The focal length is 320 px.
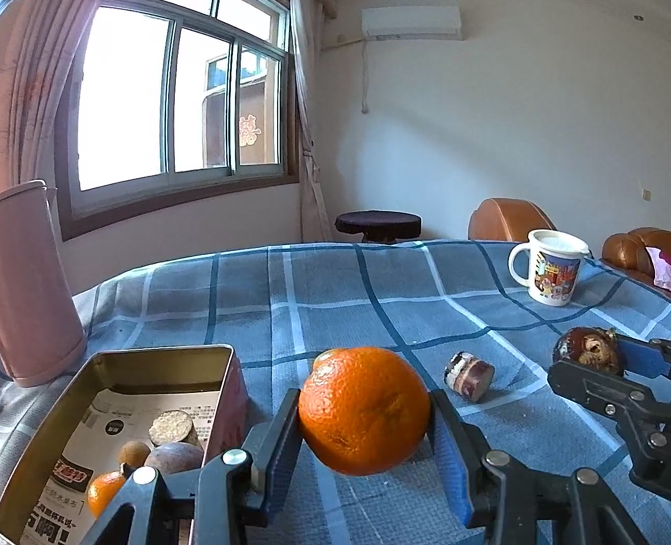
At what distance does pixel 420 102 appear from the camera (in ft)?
7.28

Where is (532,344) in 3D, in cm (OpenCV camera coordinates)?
(21.8, 7.5, 29.4)

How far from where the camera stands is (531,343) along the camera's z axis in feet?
0.97

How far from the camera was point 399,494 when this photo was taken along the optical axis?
14.8 centimetres

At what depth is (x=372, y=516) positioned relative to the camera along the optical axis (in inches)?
5.28

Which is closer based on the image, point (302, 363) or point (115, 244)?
point (302, 363)

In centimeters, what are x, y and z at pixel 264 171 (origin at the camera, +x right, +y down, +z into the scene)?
(-50.8, -72.1, 212.1)

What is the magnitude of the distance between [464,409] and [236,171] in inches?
75.77

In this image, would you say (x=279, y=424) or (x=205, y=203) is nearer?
(x=279, y=424)

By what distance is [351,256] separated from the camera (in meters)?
0.45

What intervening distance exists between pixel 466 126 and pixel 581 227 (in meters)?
1.25

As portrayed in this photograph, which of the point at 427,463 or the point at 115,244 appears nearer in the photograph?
the point at 427,463

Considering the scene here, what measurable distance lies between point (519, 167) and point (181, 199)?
2.31 meters

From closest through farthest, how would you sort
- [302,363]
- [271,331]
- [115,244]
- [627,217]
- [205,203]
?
[302,363] < [271,331] < [115,244] < [205,203] < [627,217]

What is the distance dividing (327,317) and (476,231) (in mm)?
1713

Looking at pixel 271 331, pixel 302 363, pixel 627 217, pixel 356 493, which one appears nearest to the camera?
pixel 356 493

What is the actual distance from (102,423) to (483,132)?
8.687 feet

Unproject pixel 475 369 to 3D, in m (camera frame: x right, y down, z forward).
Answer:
(0.108, 0.073, 0.219)

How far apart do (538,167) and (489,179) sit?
429mm

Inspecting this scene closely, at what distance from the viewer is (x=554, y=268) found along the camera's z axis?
370 mm

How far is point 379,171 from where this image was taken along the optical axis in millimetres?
2525

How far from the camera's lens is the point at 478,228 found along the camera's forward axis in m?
1.74

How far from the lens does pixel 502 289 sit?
17.32 inches
